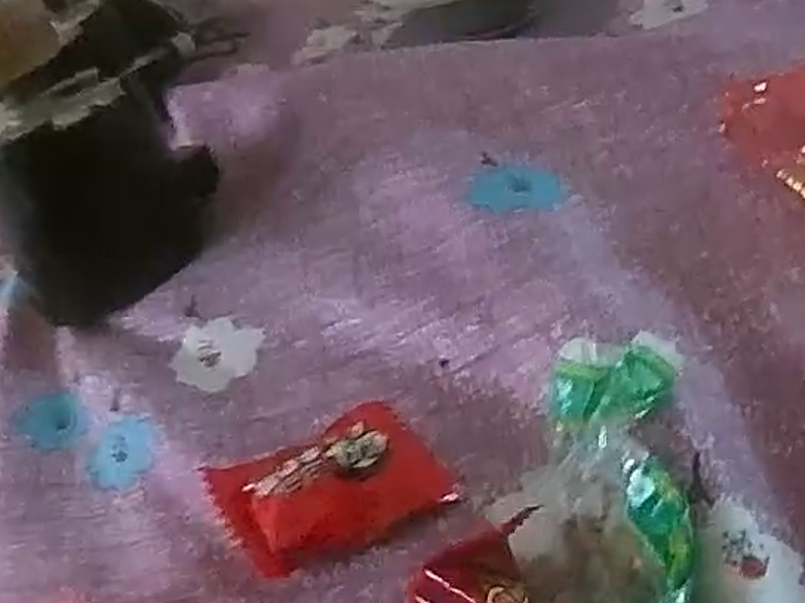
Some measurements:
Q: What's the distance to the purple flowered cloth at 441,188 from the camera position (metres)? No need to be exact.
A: around 0.22 m
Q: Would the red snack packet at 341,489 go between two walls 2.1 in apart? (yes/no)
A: yes
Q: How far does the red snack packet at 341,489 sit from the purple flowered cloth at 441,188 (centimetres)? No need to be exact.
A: around 9 cm
